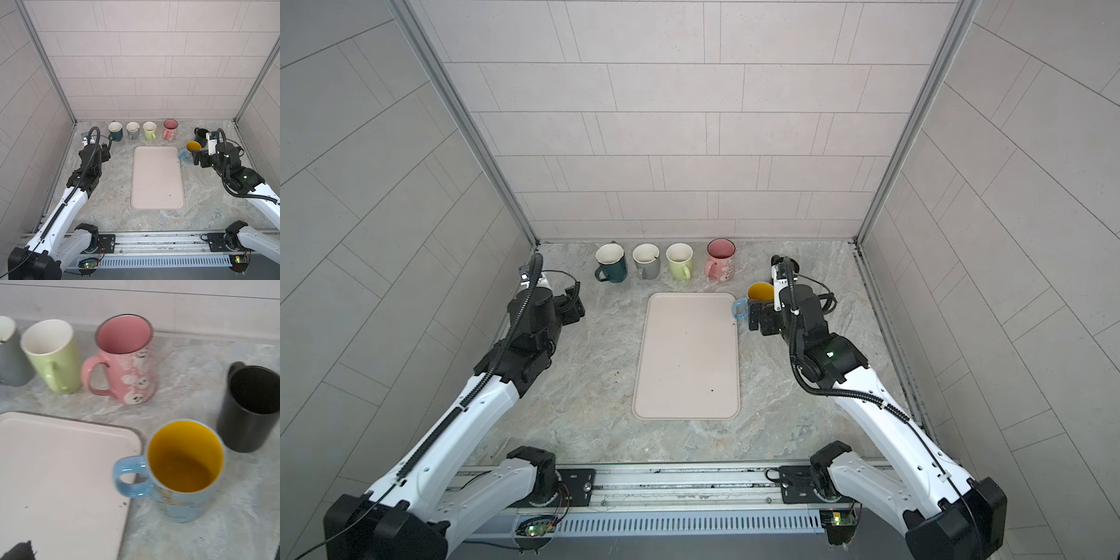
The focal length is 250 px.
> how far is the surface at column 38, row 305 from the surface at column 46, row 444 in real life
Use mm.
359
> What's the depth of the pale tray seen at column 26, row 484 in this frame, in mm?
383
> Which has more distance from the camera: the surface at column 65, row 522 or the black mug seen at column 251, row 412?
surface at column 65, row 522
> Is the surface at column 264, row 340 out past 360 mm from the camera? Answer yes or no.
Yes
> From where the camera sits, does the surface at column 213, row 358 lie nearer than the surface at column 57, row 543? Answer yes or no.
No
> Figure out whether the surface at column 38, row 305 or the surface at column 46, row 444 is nearer the camera.
surface at column 46, row 444
> Could you check if the surface at column 72, row 359 is closer to the camera than 300 mm? Answer yes or no.
No
> The black mug seen at column 251, row 412 to the pale tray seen at column 26, row 484, how far, in mm?
336
